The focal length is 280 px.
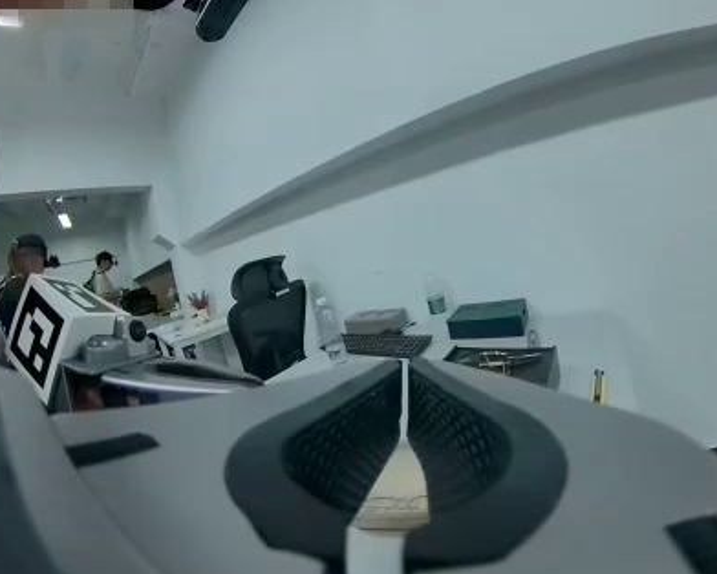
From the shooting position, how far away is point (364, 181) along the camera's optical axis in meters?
1.115

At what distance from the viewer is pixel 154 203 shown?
2465 mm

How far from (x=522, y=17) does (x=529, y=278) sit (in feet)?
2.644

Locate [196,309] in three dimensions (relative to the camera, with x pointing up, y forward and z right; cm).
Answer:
(-25.8, 256.8, -152.4)

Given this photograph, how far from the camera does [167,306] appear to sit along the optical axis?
11.909ft

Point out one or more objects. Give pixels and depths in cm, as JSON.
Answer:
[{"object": "black office chair", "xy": [267, 311], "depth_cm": 126.4}]

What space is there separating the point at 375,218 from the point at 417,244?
0.221m

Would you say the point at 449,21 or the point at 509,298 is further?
the point at 509,298

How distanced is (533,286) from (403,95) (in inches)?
30.06

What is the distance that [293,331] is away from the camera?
1.441 meters

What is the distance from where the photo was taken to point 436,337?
0.944 meters

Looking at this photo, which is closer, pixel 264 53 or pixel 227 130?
pixel 264 53

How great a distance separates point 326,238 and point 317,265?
0.175m

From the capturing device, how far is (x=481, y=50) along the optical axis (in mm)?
540

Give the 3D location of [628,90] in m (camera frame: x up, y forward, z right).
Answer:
(0.521, 0.420, 0.751)

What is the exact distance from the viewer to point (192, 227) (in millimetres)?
2220

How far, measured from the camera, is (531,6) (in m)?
0.406

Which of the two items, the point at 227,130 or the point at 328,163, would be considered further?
the point at 227,130
